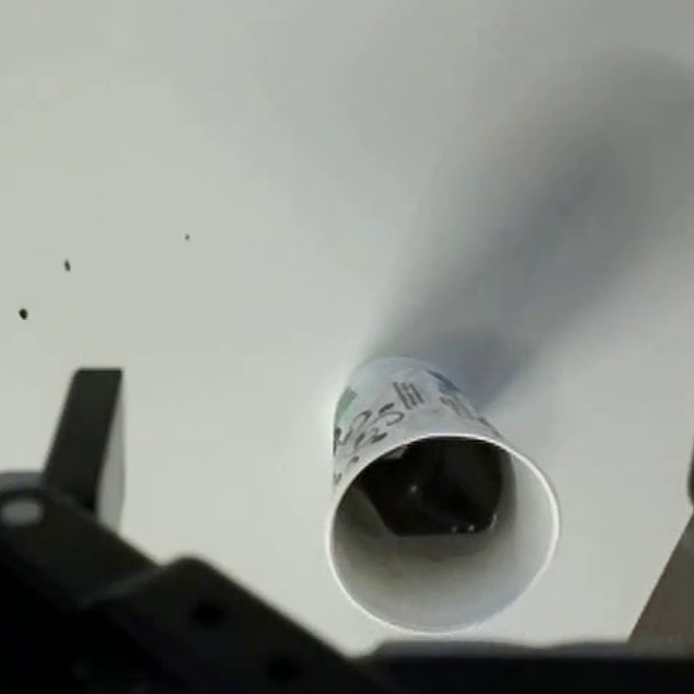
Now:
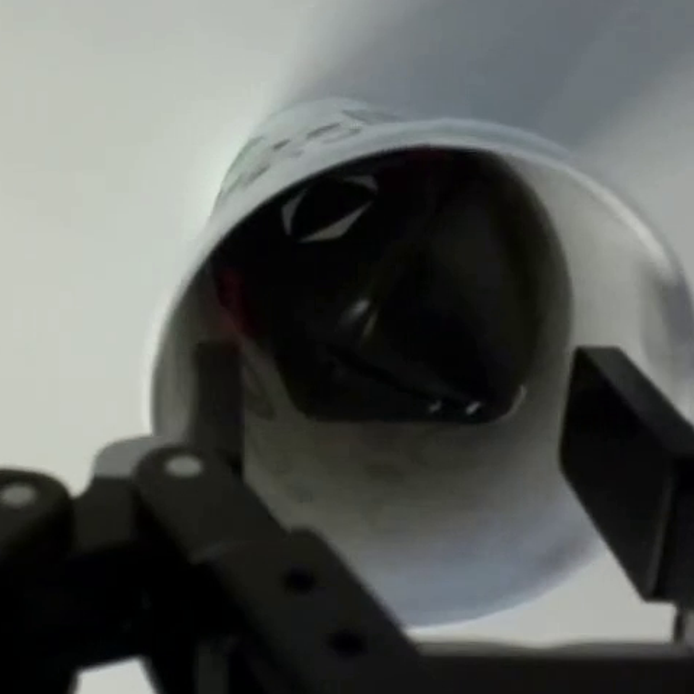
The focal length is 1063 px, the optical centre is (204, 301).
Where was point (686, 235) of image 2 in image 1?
[592, 403]
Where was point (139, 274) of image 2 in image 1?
[294, 457]
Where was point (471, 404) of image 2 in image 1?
[470, 526]
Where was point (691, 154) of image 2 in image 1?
[587, 361]
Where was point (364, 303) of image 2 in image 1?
[415, 487]
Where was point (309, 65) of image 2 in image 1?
[373, 342]
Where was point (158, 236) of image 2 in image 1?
[303, 437]
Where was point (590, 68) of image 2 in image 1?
[523, 326]
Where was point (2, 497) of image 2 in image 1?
on the gripper
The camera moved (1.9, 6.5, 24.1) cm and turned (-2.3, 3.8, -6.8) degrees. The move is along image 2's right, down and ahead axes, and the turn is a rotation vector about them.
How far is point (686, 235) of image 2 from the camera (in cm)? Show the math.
In image 1: (592, 403)
Lens distortion: small
Corrected for the turn = (592, 403) rotated by (2.3, -3.8, 6.8) degrees = (501, 398)
Shift in x = 501 - 686 = -185 px
Pixels from centre = 501 - 204 = 297 px
Depth = (focal length × move right - pixels from centre × move ahead) / shift = (1063 × 1.9 - 297 × 24.1) / (-185) = (2019.7 - 7157.7) / (-185) = -5138 / (-185) = 27.8 cm
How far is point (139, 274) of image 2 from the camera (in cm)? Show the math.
In image 1: (294, 457)
Lens distortion: small
Corrected for the turn = (294, 457) rotated by (2.3, -3.8, 6.8) degrees = (207, 419)
Shift in y = 419 - 274 = 145 px
Pixels from centre = 419 - 301 = 118 px
Depth = (focal length × move down - pixels from centre × move ahead) / shift = (1063 × 6.5 - 118 × 24.1) / 145 = (6909.5 - 2843.8) / 145 = 4065.7 / 145 = 28.0 cm
